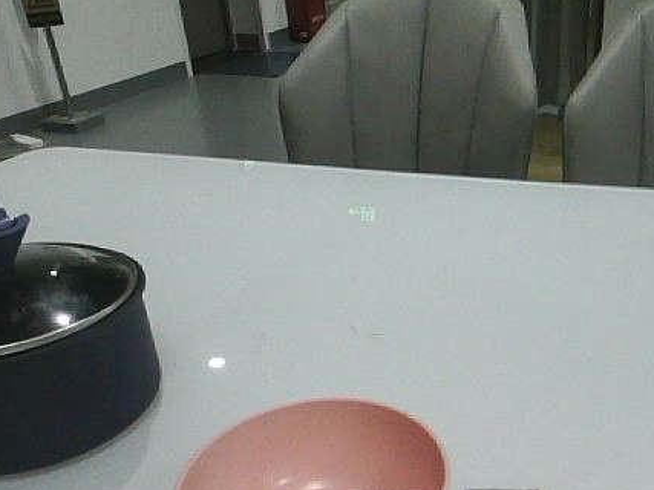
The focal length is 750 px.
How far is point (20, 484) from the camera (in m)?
0.468
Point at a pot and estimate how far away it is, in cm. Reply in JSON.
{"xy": [51, 359], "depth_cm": 43.6}
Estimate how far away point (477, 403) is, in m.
0.516
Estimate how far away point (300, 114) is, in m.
1.262
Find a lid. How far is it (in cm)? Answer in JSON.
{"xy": [63, 287], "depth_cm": 47.6}
